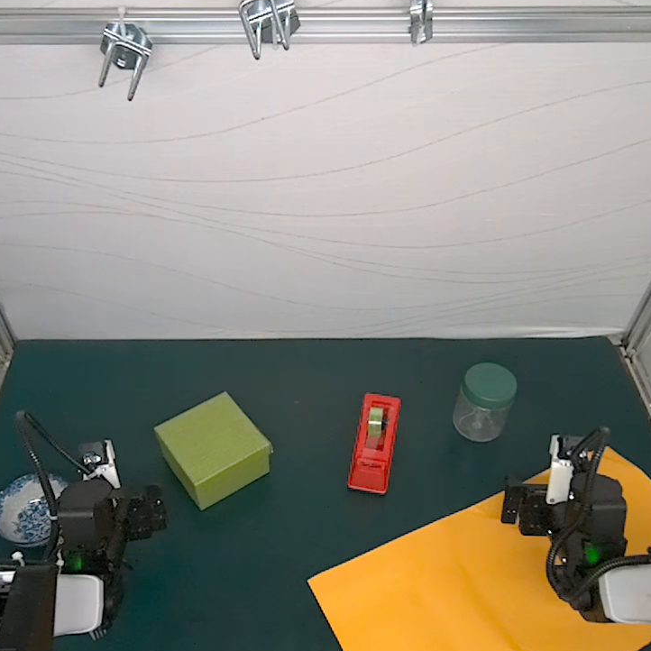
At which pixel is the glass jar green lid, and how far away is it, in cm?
(484, 395), 103.5 cm
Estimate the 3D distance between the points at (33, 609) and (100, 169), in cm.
73.3
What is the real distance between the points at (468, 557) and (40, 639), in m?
0.68
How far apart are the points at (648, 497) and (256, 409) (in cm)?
62.6
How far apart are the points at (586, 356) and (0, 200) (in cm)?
106.3
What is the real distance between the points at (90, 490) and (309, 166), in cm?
57.8
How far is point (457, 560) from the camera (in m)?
0.97
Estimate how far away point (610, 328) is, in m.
1.28
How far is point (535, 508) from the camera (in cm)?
88.5
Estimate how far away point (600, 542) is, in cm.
75.6
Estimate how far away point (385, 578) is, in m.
0.96
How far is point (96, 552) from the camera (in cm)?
74.4
